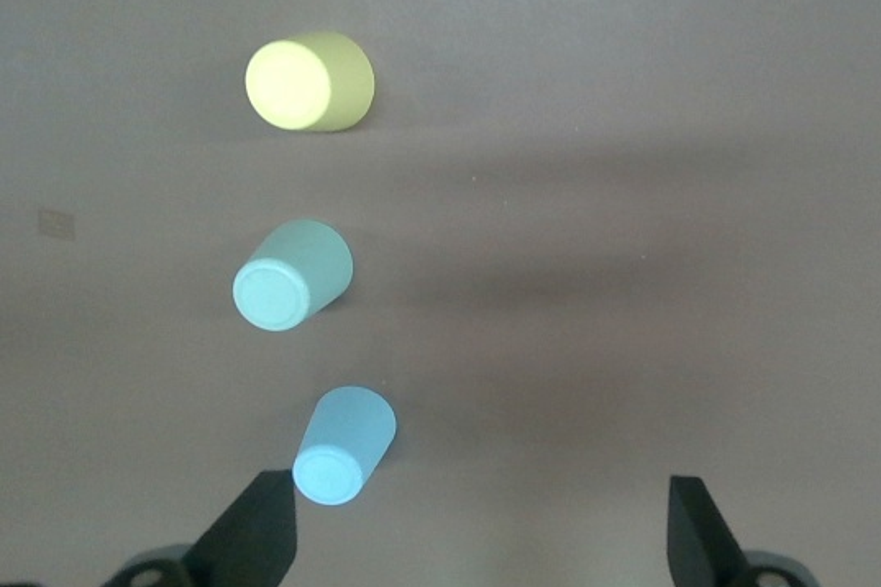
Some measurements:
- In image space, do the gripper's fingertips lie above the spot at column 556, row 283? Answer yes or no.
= No
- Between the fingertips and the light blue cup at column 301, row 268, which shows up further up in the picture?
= The light blue cup at column 301, row 268
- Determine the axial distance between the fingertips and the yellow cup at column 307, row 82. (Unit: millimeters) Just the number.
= 267
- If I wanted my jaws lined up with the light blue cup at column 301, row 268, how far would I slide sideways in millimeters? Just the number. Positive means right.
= -151
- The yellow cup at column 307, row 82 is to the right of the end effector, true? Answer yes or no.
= No
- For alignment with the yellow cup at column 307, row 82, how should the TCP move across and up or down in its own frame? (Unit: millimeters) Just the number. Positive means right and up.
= [-131, 144]
